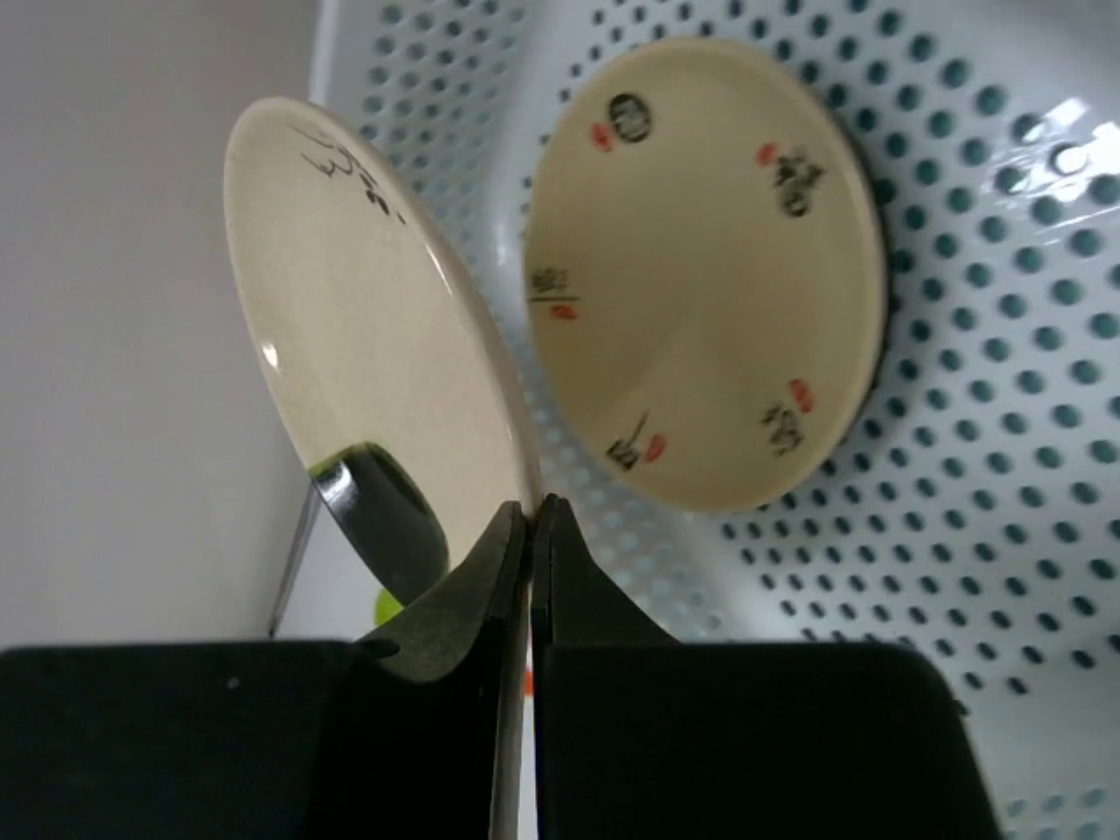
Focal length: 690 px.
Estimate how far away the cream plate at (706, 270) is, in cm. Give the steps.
Physical size ≈ 14.3 cm
Edge pixels: (705, 41), (705, 510)
Size in pixels = 510 - 41 = 469 px
Depth = focal length · physical size / size in pixels = 690 · 14.3 / 469 = 21.0 cm
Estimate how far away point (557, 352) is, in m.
0.286
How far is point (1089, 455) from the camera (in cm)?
17.6
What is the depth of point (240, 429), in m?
0.545
